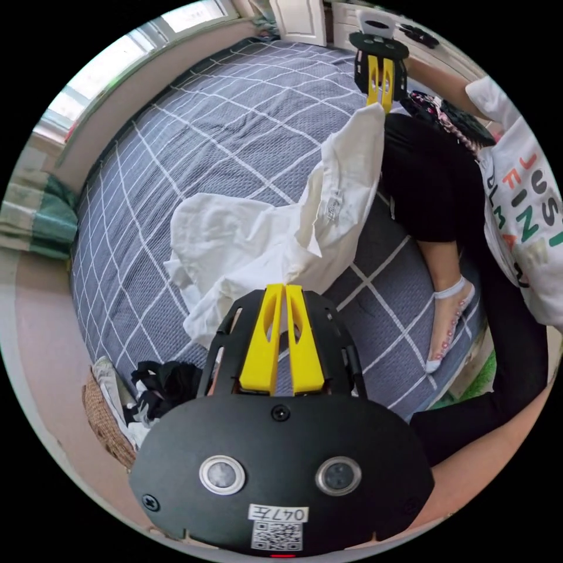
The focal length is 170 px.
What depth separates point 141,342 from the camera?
413mm

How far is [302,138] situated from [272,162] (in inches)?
5.06

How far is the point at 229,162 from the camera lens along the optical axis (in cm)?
38.8

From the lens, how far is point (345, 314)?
0.352 meters

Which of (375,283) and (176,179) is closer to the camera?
(375,283)

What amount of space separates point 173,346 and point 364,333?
50.5cm

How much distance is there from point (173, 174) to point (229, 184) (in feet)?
0.797

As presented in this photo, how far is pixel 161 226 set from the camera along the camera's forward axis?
0.403 metres

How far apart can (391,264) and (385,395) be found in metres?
0.346

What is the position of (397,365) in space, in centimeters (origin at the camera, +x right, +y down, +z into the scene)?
(29.2, 20.3, 33.3)

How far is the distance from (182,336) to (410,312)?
23.53 inches

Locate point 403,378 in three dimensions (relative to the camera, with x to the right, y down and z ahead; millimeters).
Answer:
(321, 248, 329)

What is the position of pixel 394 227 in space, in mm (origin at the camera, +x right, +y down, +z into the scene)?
(282, -146, 346)

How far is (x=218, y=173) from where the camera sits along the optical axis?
388mm

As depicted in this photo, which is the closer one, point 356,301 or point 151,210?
point 356,301

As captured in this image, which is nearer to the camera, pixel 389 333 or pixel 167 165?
pixel 389 333

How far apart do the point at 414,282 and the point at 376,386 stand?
281 mm

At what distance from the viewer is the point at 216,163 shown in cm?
38.7

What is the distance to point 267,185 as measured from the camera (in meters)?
0.377

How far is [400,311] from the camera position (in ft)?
1.115

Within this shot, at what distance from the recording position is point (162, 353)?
0.397 m
